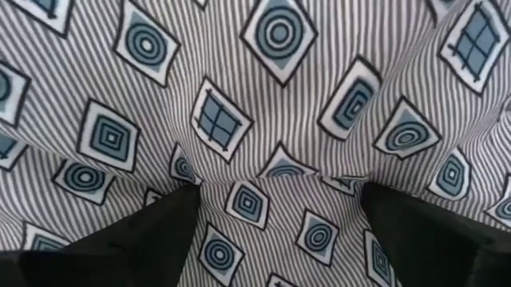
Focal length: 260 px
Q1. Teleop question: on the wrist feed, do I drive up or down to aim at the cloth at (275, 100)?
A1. up

